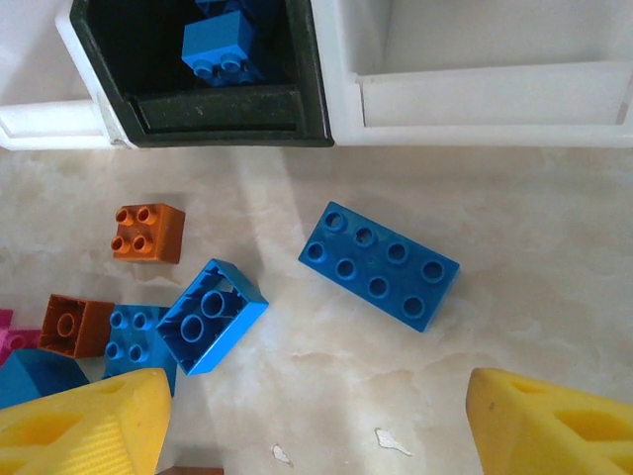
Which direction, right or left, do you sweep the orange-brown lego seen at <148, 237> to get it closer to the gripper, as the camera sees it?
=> right
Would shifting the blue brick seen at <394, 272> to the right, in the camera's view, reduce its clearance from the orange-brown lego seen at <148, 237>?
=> no
